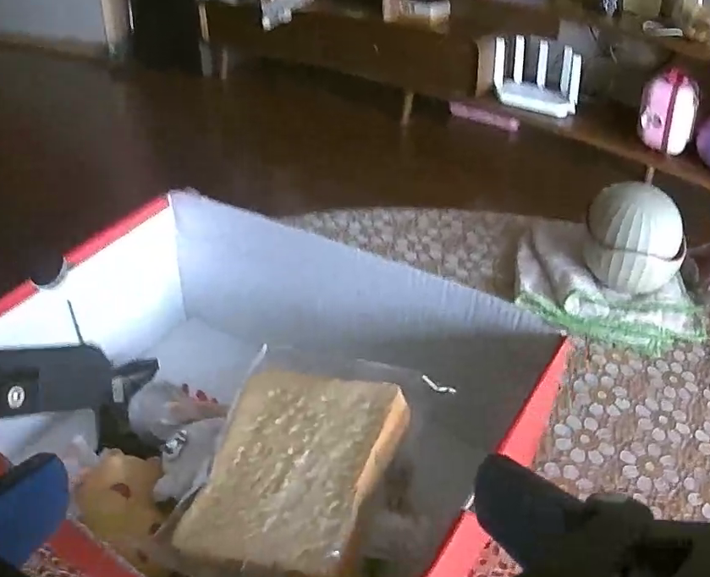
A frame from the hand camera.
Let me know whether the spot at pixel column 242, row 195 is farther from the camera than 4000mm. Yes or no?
No

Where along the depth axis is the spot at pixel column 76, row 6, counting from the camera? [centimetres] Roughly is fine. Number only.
270

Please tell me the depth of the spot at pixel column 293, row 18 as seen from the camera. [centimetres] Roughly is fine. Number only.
201

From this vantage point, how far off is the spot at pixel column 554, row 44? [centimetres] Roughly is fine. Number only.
169

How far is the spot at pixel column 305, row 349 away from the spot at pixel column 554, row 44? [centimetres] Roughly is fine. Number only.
161

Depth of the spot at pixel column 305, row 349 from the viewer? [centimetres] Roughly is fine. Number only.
42

